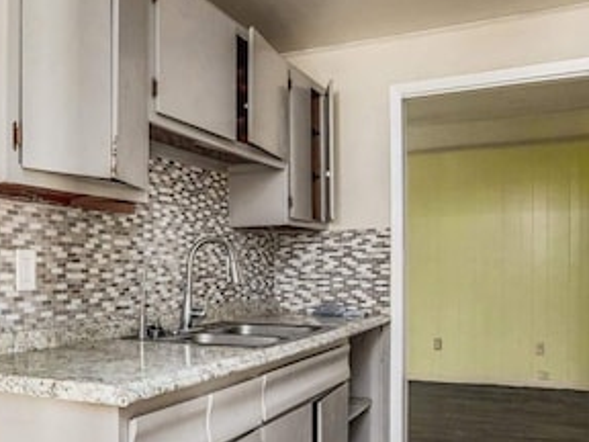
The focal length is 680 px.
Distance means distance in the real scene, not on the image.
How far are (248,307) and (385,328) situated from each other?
71 cm

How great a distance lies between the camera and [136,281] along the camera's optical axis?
8.15 ft

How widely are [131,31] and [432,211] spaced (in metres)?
5.50

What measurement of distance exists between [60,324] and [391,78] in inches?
93.0

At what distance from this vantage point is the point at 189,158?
2935 mm

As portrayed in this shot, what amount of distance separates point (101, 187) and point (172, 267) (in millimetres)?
1025

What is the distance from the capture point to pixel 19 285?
1.86 metres

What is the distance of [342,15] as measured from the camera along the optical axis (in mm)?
3363

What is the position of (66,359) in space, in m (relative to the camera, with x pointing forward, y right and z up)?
(1.73, -0.61, -0.37)

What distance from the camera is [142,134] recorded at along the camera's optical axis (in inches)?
77.2

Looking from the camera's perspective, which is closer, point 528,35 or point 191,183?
point 191,183

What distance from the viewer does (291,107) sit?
323 cm

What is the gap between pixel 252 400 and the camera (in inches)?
76.6

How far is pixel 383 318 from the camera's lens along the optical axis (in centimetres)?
347

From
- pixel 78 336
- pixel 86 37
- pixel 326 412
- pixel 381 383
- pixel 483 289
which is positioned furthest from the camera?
pixel 483 289

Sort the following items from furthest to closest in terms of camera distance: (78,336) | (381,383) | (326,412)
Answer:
(381,383)
(326,412)
(78,336)

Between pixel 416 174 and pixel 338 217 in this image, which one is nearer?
pixel 338 217

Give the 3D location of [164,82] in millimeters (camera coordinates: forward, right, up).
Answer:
(2134, -417, 438)

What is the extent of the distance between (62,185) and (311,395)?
4.03 feet

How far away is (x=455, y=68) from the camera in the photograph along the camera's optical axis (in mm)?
3648

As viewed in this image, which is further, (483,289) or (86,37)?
(483,289)

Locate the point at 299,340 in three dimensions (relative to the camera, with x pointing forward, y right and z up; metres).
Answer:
(2.25, 0.01, -0.40)

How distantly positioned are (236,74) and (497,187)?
474 centimetres
